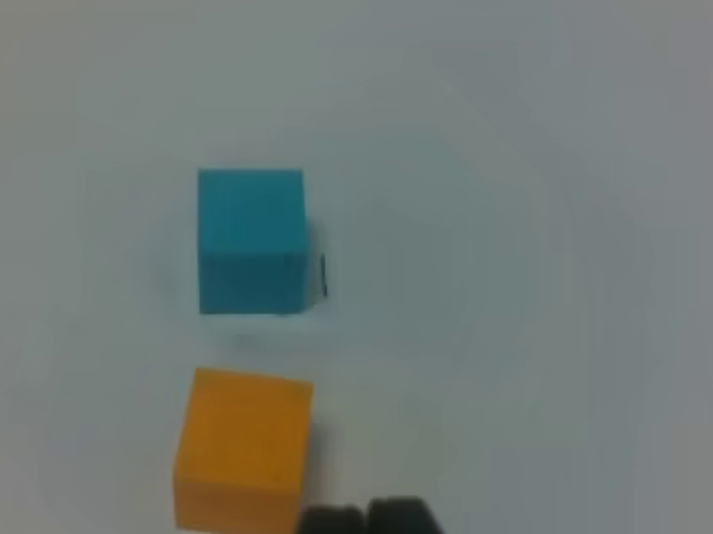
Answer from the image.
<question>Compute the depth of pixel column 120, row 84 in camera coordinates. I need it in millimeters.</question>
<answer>504 mm</answer>
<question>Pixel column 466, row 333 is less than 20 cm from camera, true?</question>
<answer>no</answer>
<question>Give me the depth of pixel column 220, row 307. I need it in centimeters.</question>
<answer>43.0 cm</answer>
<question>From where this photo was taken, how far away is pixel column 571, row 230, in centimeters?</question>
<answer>47.5 cm</answer>
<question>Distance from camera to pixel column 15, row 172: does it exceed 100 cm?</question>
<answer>no</answer>
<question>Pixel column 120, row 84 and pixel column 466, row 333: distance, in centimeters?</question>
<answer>19.7 cm</answer>
